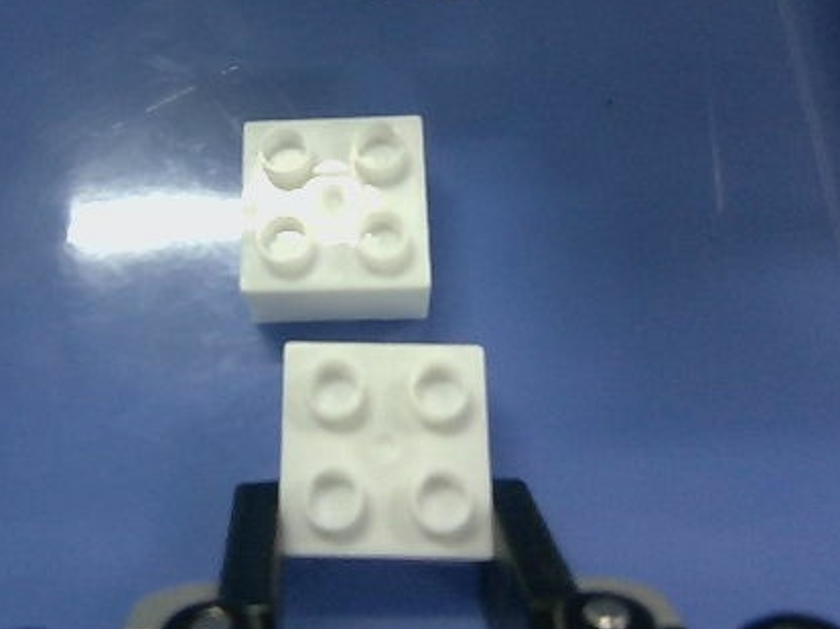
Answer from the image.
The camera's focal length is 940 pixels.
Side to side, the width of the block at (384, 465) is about 3.1 cm.
